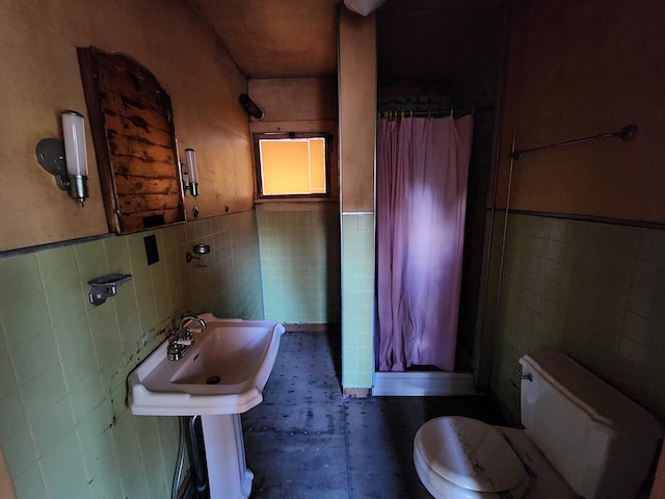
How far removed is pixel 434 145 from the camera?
1891 mm

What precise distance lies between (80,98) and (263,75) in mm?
2074

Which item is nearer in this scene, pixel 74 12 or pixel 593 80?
pixel 74 12

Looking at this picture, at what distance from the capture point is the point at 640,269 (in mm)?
970

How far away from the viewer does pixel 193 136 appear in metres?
1.58

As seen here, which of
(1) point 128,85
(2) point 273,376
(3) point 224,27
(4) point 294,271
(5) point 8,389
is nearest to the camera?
(5) point 8,389

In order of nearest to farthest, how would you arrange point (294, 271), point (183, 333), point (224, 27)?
point (183, 333) < point (224, 27) < point (294, 271)

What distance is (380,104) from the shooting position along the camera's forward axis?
2.76 meters

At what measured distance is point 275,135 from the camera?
9.02 ft

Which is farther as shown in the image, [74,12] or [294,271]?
[294,271]

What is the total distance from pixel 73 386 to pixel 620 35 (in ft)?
7.34

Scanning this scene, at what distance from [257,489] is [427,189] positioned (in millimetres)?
2068

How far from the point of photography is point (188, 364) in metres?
1.24

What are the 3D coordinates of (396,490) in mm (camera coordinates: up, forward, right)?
(-1262, 1436, 335)

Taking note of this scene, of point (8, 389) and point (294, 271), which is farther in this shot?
point (294, 271)

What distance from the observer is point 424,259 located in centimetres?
205

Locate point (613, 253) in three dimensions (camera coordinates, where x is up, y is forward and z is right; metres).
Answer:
(-0.01, 1.06, 1.09)

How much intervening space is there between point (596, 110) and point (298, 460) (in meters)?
2.28

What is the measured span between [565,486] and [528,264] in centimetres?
100

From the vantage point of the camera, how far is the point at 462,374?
2.05 m

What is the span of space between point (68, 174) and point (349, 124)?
1402 mm

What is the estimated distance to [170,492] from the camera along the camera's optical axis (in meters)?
1.29

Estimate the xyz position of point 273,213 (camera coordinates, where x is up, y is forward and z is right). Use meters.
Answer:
(0.37, 2.84, -0.61)
